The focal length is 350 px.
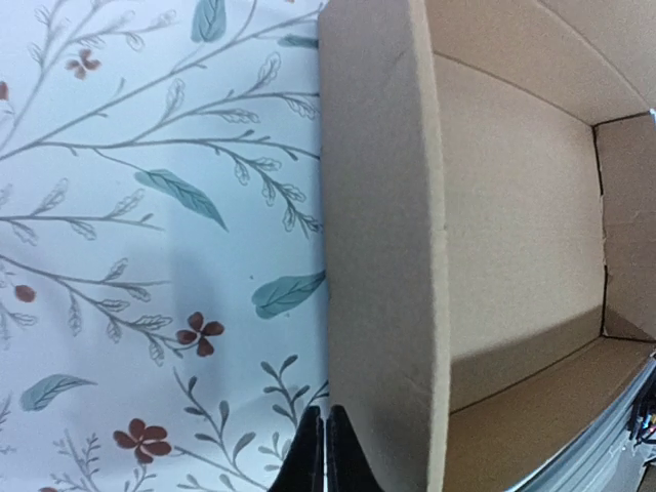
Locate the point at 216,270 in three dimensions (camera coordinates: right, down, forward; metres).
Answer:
(-0.035, 0.010, 0.111)

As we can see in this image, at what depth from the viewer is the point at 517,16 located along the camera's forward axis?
0.11 metres

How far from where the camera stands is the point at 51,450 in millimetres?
82

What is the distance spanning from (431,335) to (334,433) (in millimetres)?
36

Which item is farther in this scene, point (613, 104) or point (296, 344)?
point (613, 104)

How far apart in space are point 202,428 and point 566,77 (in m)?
0.25

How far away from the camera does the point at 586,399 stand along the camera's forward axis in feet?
0.43

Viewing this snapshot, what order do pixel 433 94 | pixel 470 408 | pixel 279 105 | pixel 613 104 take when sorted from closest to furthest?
pixel 433 94
pixel 279 105
pixel 470 408
pixel 613 104

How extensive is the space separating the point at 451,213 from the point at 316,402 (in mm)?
100

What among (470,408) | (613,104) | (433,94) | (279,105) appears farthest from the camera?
(613,104)

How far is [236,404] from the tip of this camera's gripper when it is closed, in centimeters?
3.7

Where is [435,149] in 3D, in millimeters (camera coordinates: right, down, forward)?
(23, -19, 69)

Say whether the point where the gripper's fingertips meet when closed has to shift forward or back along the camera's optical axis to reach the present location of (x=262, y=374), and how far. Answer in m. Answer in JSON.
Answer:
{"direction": "forward", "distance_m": 0.023}

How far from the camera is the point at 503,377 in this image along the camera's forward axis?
16.8 cm

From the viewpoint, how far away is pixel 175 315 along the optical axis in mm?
105

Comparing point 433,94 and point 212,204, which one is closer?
point 433,94

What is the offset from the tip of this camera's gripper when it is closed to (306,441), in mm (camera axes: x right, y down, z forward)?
(-5, -4, -18)

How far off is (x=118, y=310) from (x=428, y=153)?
0.10 meters

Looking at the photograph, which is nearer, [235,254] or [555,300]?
[235,254]

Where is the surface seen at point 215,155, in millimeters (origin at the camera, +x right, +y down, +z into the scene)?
(-37, -29, 111)

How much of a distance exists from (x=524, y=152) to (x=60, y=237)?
227 millimetres

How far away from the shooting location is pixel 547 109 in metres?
0.20

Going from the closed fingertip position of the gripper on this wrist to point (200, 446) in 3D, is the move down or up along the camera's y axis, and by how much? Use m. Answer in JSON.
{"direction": "down", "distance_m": 0.021}

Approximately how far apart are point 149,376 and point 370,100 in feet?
0.36

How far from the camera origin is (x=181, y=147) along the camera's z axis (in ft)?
0.35

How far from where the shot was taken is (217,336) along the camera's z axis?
4.34 inches

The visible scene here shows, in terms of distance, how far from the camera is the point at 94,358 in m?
0.09
